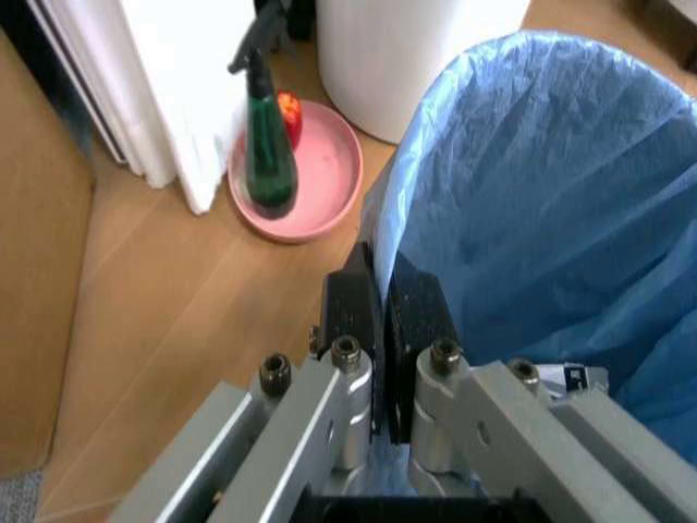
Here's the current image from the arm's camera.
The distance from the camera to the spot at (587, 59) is 16.4 cm.
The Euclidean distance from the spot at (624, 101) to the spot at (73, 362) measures 58.1 cm.
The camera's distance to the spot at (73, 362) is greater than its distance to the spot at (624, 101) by 27.2 cm.
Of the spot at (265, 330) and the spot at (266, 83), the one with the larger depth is the spot at (265, 330).
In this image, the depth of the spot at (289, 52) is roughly 69.1 cm.
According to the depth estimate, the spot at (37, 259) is 40.5 cm from the camera.
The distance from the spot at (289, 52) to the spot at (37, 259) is 48.7 cm.
